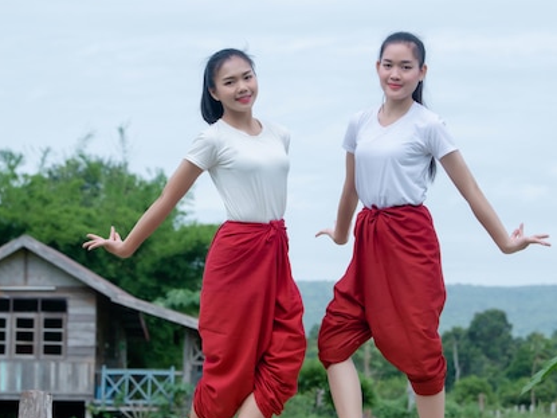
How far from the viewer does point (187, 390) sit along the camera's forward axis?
1874 cm

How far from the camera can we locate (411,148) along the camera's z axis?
15.9 feet

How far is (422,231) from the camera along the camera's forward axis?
15.9ft

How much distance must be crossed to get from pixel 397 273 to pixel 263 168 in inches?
29.0

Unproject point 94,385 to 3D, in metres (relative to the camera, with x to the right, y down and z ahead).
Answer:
(-3.16, 3.02, 19.02)

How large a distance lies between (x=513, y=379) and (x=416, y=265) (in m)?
19.9

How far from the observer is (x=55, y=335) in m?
19.3

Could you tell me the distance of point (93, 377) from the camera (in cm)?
1885

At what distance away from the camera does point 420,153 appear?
4887 millimetres

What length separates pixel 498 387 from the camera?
76.2 feet

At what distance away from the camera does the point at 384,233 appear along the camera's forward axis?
4830 mm

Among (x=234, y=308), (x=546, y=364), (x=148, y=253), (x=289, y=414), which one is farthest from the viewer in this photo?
(x=148, y=253)

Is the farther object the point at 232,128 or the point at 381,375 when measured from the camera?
the point at 381,375

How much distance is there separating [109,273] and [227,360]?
60.1 feet

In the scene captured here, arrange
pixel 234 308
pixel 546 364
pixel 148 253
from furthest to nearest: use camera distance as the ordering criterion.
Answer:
pixel 148 253, pixel 234 308, pixel 546 364

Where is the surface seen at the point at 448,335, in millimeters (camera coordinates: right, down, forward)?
(3950, 2924, 25791)

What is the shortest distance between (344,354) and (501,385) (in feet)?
63.3

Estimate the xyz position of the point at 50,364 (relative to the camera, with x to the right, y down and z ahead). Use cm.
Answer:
(-390, 266, 1893)

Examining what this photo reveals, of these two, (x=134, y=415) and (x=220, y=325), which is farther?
(x=134, y=415)

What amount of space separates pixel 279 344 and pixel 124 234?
17.7 m

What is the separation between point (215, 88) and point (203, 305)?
0.97 m

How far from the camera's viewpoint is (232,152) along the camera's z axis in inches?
191

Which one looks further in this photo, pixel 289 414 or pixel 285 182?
pixel 289 414
